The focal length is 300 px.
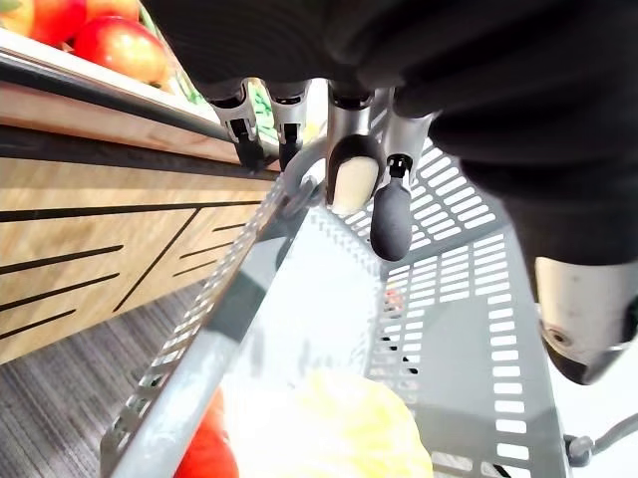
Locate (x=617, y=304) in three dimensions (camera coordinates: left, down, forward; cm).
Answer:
(-8.4, 1.7, 8.6)

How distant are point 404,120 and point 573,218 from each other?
0.178ft

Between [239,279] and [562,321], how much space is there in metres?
0.120

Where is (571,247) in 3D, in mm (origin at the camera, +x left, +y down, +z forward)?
(-61, 0, 75)

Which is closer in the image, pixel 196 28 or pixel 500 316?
pixel 196 28

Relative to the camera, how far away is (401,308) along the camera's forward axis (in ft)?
1.143

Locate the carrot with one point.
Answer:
(205, 454)

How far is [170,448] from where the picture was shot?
8.3 cm

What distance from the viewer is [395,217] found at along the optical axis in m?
0.102

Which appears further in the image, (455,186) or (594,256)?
(455,186)

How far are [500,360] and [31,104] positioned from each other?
393 millimetres

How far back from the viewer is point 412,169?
11.0 cm

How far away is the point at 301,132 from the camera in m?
0.140

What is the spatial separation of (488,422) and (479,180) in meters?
0.266

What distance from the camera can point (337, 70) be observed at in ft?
0.211

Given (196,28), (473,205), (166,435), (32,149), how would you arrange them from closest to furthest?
(196,28)
(166,435)
(32,149)
(473,205)

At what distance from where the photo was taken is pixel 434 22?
45 millimetres

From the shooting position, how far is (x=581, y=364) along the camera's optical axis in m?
0.117
